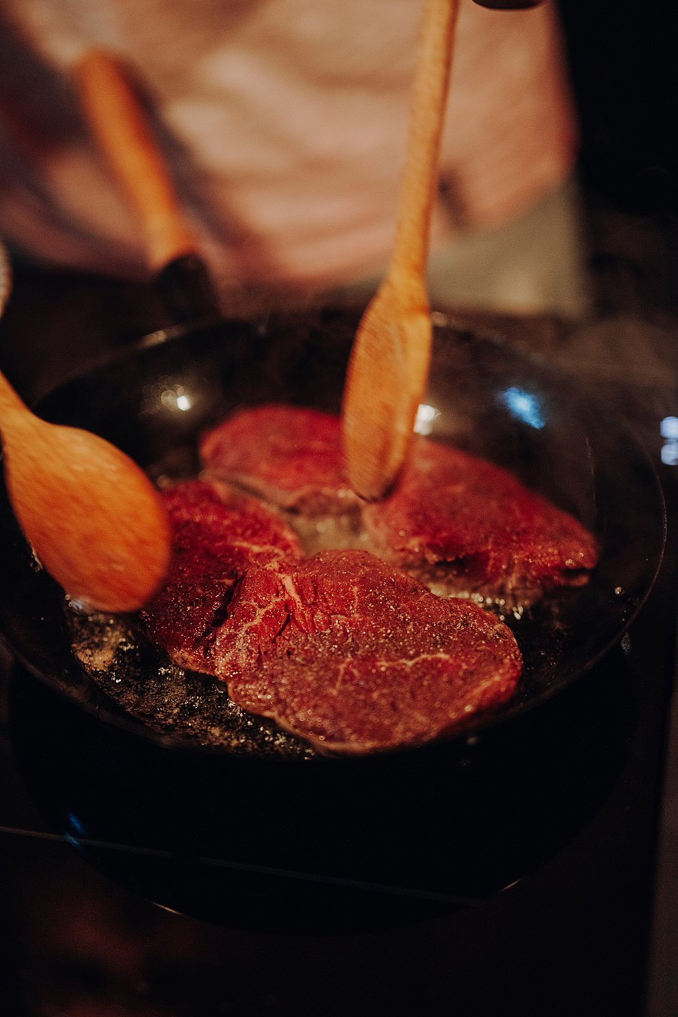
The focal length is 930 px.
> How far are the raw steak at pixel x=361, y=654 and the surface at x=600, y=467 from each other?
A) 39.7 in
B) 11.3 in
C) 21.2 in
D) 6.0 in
D
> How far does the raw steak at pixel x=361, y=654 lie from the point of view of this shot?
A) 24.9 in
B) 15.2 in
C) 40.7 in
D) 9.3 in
B
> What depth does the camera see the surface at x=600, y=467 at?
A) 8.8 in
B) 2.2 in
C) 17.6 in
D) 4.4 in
C
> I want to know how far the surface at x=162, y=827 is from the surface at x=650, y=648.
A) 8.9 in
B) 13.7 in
A
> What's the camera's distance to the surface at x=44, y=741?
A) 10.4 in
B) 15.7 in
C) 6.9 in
B
